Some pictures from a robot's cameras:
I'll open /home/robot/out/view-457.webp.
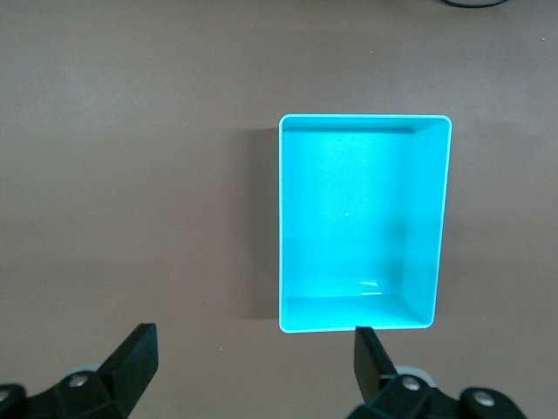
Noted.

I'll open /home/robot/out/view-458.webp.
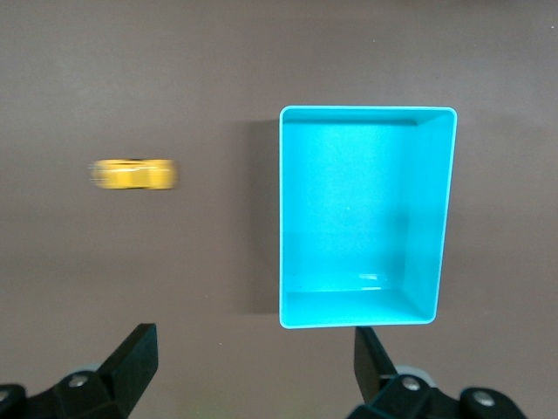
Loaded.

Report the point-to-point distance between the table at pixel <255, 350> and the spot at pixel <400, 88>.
52.2cm
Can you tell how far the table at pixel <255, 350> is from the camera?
62.1cm
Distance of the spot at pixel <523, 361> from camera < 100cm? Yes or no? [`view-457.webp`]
yes
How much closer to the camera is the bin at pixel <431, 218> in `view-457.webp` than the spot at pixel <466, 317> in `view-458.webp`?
11.7cm
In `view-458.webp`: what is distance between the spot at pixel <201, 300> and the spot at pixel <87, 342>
22.1cm
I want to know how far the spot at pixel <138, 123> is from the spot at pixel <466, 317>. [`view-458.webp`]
67.8cm
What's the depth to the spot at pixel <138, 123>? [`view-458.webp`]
53.3cm
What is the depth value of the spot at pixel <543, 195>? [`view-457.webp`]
60.4cm
